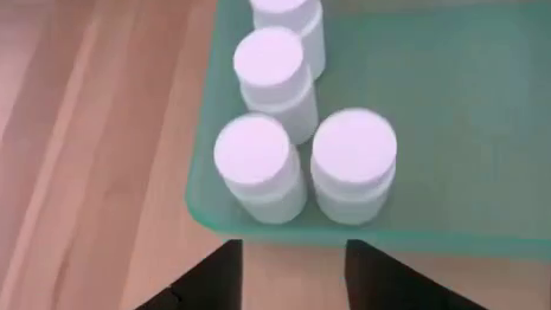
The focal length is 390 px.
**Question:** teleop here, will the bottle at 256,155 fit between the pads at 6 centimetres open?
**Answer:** yes

